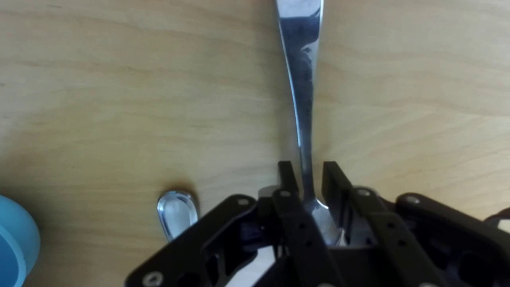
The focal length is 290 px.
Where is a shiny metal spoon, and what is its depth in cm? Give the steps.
Location: (177, 213)
Opposite edges: (159, 219), (196, 207)
Size in the image = sqrt((196 - 159)**2 + (219 - 207)**2) = 39 px
Actual size ~ 2.5 cm
Depth = focal length * actual size / size in the image = 290 * 2.5 / 39 = 18.6 cm
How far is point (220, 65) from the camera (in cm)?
15.9
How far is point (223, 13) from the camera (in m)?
0.149
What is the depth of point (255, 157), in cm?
18.1
